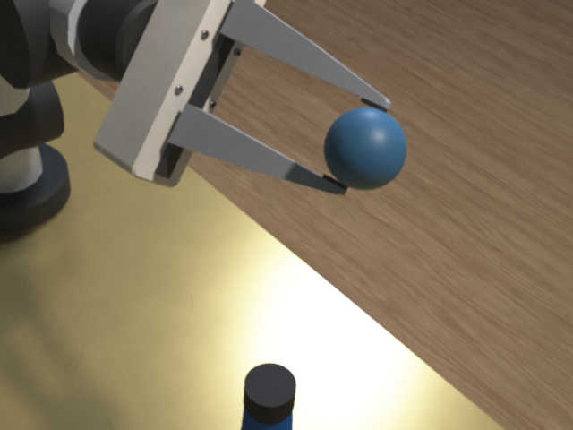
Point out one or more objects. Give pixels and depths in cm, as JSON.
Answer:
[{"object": "ball", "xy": [364, 149], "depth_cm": 36.1}]

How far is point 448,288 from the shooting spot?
1828 millimetres

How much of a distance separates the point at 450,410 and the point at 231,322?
223 mm

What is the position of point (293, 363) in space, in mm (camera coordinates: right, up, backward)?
(6, -139, -744)

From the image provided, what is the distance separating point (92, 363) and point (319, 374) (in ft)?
0.687

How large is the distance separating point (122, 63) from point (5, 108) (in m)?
0.348

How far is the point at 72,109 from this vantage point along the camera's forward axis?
3.352 ft

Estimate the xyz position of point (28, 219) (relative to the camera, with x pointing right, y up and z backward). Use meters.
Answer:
(-0.274, -0.004, -0.842)

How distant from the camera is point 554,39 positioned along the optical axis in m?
2.738

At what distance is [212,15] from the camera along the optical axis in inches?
17.38

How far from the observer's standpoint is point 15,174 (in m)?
0.832

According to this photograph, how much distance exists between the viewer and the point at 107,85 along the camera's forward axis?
235.6cm

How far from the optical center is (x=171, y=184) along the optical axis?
1.557ft

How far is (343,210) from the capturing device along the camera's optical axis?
2.005 m
